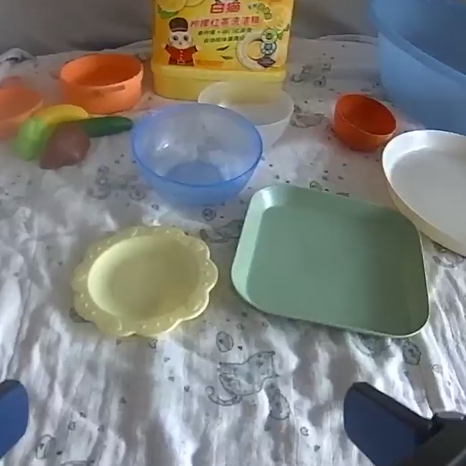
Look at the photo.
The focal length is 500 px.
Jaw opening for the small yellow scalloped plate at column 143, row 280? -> 9.8 cm
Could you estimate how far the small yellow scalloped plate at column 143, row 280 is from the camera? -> 33.8 cm
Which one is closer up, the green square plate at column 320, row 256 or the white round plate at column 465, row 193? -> The green square plate
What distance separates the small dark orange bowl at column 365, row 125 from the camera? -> 47.4 cm
